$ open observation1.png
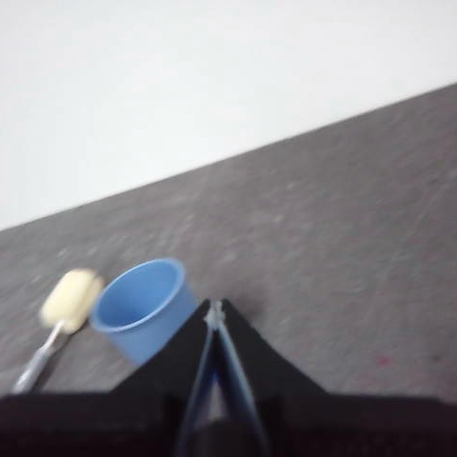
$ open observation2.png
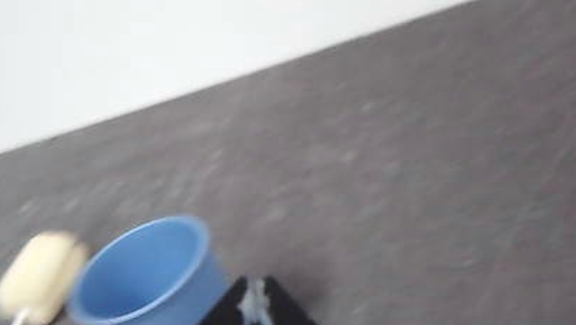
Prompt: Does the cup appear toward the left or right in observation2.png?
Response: Left.

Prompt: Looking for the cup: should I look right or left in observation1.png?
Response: Left.

